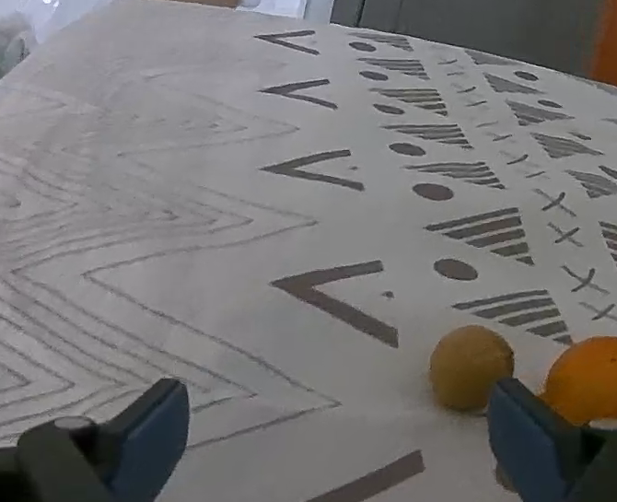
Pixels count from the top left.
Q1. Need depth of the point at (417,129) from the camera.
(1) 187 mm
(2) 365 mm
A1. 2

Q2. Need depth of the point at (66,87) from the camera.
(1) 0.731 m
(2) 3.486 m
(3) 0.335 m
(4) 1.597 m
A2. 3

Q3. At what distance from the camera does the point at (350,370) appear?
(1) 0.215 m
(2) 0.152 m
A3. 1

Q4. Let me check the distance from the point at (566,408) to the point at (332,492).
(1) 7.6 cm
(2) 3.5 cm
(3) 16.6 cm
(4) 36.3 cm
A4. 1

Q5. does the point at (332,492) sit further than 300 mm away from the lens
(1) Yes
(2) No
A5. 2

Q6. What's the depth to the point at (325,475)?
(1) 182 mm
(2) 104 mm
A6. 1

